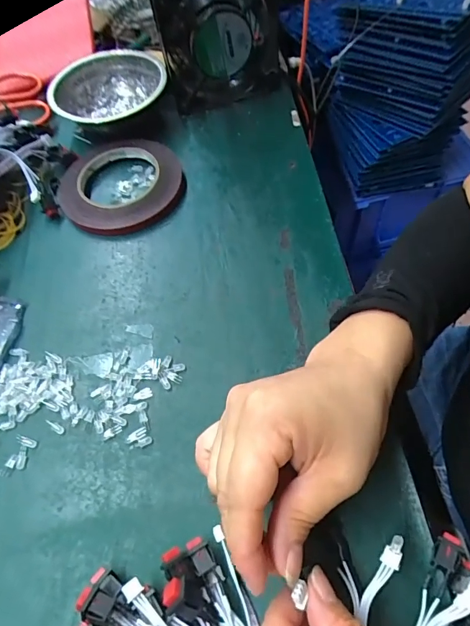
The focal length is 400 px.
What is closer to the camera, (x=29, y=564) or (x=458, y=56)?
(x=29, y=564)

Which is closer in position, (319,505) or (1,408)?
(319,505)

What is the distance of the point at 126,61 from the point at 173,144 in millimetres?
134

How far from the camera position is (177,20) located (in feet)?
1.280

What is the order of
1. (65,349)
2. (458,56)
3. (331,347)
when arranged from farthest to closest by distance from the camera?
(458,56), (65,349), (331,347)

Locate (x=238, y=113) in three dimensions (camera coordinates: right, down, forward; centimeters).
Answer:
(0.4, -22.8, 46.0)

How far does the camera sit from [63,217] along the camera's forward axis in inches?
15.60

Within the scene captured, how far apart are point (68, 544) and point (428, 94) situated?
76.5 cm

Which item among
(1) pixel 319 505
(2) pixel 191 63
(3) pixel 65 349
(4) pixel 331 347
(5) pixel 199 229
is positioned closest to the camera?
(1) pixel 319 505

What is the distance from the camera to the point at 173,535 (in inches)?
9.70

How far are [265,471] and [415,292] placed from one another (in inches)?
6.30

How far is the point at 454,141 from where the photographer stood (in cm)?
73.2

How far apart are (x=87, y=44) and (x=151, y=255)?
305mm

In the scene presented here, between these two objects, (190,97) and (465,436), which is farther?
(190,97)

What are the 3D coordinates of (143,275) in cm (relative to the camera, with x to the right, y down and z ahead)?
(-8.0, -3.3, 35.0)

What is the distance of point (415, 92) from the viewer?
669 mm

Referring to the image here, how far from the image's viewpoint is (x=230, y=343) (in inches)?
12.28

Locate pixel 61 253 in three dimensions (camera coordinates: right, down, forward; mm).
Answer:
(-161, -55, 369)

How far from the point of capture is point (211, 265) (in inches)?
13.87

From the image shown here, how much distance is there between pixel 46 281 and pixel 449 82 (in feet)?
2.090

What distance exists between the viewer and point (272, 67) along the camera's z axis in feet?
1.484

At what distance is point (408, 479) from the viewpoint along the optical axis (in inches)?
9.89

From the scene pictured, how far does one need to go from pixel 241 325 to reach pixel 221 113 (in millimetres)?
278
